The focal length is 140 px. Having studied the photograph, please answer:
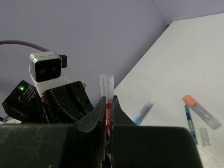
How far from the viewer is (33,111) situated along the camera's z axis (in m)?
0.254

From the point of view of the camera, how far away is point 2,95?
562 millimetres

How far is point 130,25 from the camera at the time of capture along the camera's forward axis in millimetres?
738

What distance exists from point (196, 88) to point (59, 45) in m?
0.564

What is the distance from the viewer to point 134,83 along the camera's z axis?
651 mm

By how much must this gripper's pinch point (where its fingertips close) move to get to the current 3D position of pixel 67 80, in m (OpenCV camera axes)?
(-0.077, -0.024, 0.091)

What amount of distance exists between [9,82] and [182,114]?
2.175 feet

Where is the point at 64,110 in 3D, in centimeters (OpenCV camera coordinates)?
(-7.2, 3.9, 19.6)

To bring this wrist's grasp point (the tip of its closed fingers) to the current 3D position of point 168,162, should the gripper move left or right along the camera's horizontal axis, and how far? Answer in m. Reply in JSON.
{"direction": "right", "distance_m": 0.017}

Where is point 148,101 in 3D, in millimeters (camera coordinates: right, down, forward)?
(121, 69, 497)

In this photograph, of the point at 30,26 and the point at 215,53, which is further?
the point at 30,26

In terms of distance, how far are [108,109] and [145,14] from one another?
76.6 centimetres

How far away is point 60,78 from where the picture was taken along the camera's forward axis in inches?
9.18

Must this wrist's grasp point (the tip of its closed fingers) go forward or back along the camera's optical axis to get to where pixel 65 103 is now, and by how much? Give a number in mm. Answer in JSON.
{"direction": "forward", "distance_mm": 53}

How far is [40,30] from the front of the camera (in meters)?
0.565

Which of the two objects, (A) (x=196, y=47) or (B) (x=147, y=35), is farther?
(B) (x=147, y=35)

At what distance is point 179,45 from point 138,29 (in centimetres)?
25.8

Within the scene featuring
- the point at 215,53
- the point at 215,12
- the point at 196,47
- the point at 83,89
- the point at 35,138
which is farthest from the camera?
the point at 215,12

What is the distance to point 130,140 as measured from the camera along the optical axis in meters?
0.032

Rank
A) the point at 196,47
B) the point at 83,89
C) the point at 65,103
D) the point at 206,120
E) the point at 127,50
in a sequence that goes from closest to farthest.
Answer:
the point at 65,103 → the point at 83,89 → the point at 206,120 → the point at 196,47 → the point at 127,50

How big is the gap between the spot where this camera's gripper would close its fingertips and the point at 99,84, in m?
0.591

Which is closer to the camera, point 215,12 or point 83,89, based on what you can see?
point 83,89

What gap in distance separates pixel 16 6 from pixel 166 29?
0.719m

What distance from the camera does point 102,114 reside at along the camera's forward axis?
0.325 feet

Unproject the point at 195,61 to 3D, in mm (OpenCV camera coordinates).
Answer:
(291, -78, 493)

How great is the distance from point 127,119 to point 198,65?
1.591 ft

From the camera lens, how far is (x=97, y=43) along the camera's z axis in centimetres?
68.3
